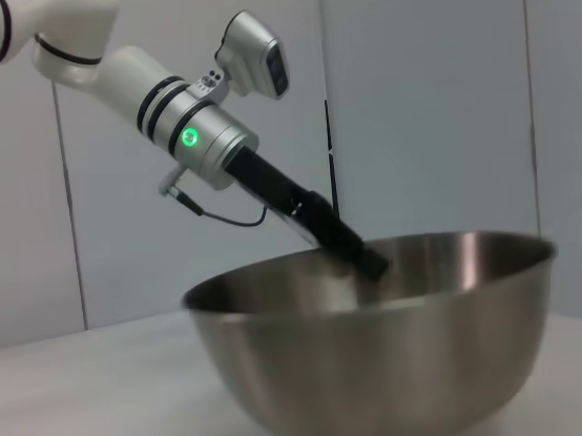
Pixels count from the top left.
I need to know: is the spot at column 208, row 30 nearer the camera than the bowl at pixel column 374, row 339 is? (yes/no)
no

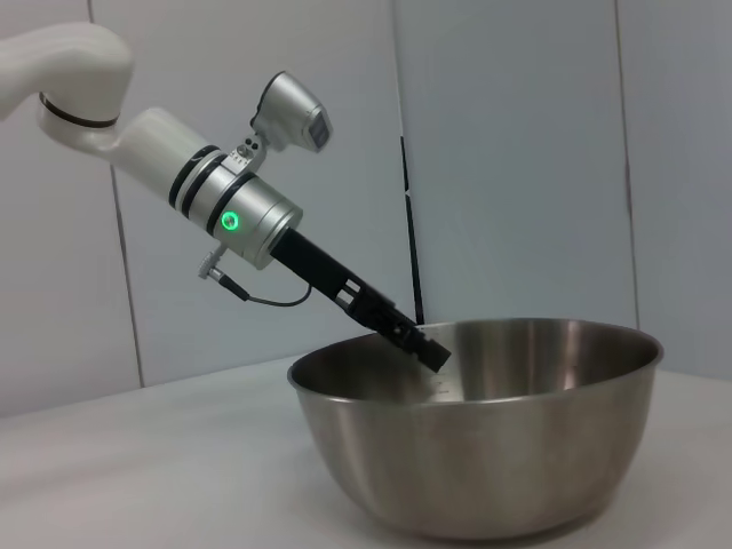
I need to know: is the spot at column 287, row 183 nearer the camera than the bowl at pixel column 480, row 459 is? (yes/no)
no

